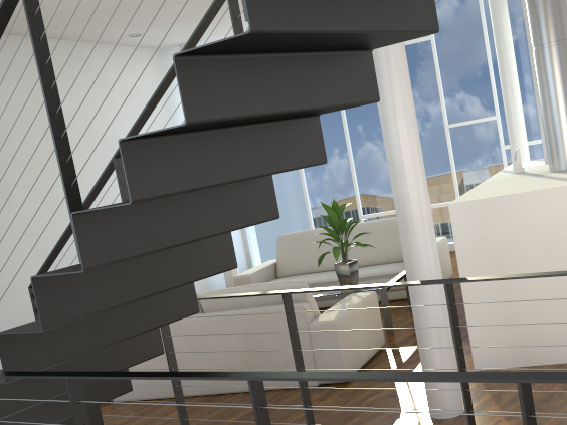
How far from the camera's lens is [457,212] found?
14.2ft

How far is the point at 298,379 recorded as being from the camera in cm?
202

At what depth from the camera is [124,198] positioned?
3.64m

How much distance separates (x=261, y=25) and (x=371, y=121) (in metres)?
7.00

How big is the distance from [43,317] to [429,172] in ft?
21.5

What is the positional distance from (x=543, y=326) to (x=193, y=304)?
176cm

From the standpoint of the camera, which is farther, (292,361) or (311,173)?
(311,173)

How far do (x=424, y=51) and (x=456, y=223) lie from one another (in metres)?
4.70

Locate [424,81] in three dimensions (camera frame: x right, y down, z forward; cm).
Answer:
(137, -126, 874)

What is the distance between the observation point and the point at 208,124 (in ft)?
7.63

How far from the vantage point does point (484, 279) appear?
285cm

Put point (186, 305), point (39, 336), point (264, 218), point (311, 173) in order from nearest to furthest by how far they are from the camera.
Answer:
point (39, 336) < point (264, 218) < point (186, 305) < point (311, 173)

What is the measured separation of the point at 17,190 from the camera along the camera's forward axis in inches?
246

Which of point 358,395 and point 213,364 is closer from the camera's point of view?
point 358,395

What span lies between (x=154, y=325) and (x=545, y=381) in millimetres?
1954

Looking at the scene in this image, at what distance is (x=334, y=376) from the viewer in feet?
6.49

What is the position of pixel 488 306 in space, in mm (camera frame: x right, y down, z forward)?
(999, 461, 4315)

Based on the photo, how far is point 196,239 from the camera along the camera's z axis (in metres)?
2.88

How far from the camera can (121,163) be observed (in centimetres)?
365

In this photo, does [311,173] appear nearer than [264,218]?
No

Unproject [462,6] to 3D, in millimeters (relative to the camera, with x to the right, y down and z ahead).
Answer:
(1694, -1937, 8535)

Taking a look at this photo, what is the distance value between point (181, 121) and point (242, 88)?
6395 mm

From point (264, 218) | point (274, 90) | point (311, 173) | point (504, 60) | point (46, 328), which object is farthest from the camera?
point (311, 173)
